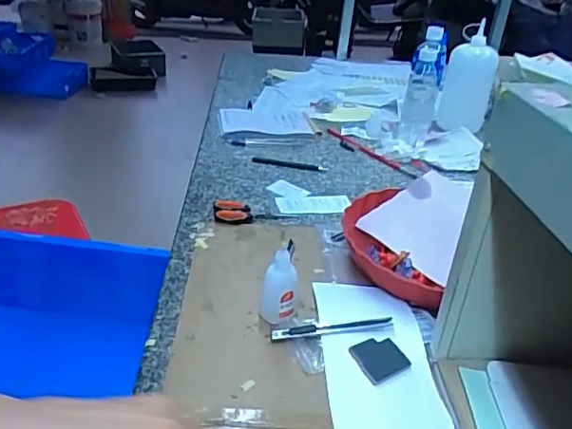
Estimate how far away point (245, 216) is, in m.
0.77
